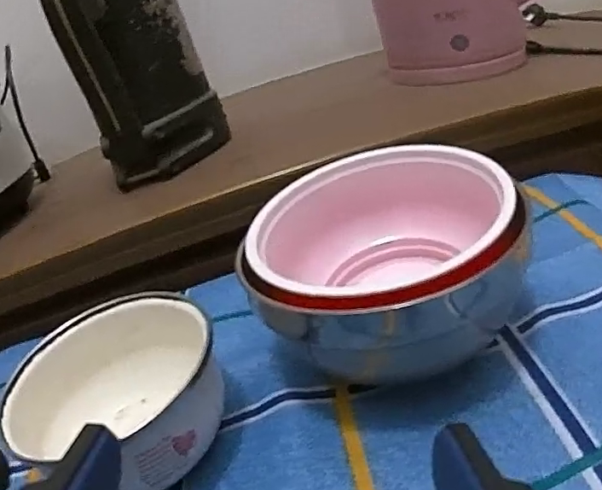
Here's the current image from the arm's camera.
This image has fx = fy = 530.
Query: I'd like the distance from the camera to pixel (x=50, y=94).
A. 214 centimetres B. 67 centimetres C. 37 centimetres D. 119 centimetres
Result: B
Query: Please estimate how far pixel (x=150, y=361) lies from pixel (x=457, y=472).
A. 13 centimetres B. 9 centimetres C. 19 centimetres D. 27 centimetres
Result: C
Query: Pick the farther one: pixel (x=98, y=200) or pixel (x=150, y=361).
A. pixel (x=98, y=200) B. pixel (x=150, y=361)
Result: A
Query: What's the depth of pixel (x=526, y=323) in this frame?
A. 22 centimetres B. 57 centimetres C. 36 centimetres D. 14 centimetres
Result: A
